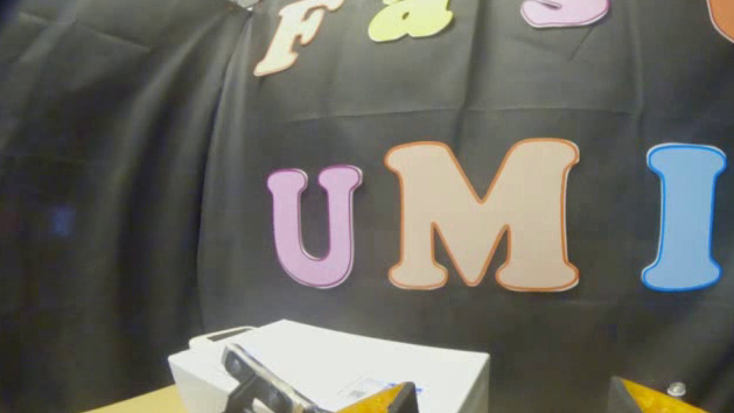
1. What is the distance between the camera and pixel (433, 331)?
approx. 69.2 cm
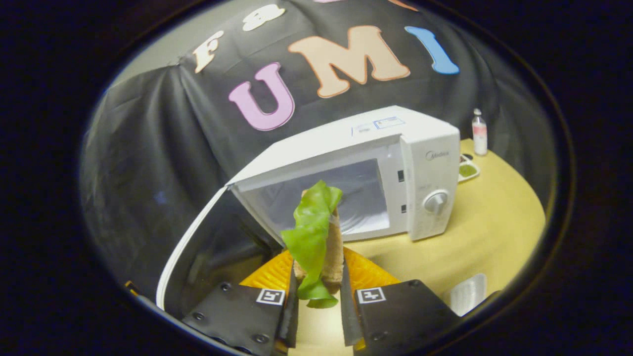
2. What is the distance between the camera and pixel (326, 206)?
approx. 13.3 cm
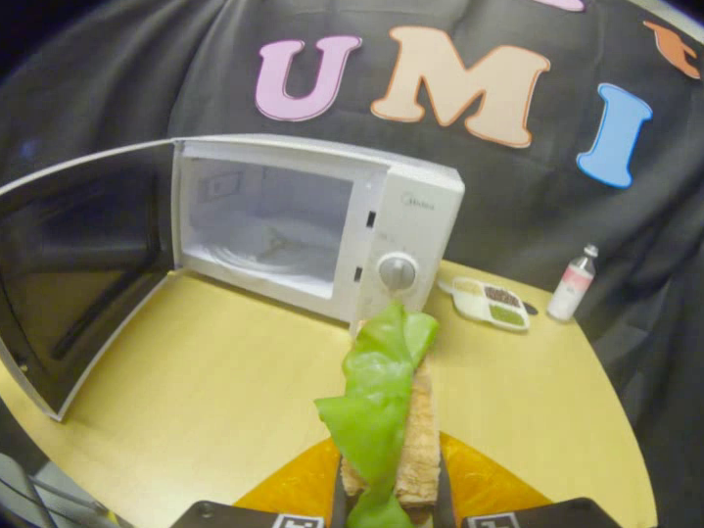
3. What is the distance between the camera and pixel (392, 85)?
approx. 59.8 cm
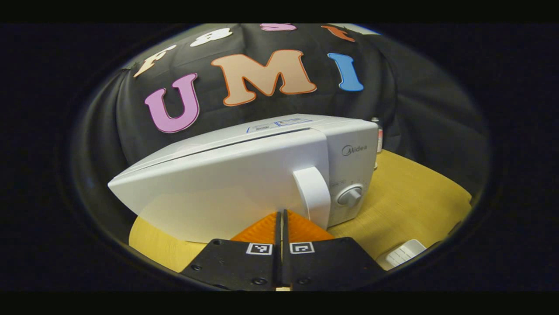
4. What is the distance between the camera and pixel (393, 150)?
approx. 70.2 cm
